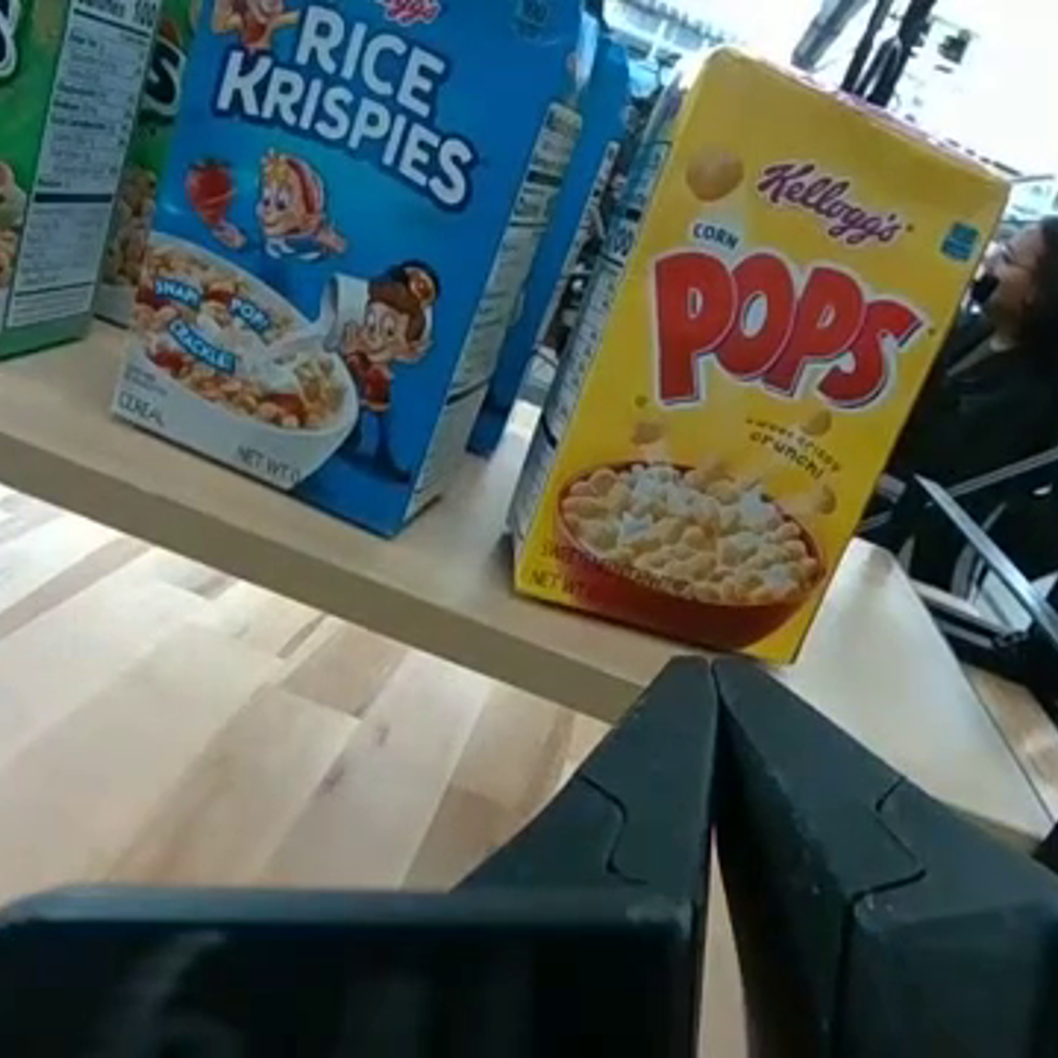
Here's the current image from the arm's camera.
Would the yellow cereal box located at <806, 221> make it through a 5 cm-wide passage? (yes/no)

no

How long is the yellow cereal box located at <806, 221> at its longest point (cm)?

about 12.2 cm

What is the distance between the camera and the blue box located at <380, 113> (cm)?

about 19.5 cm

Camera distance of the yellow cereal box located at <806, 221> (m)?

about 0.202 m

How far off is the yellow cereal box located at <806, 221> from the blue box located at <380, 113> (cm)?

about 9.1 cm

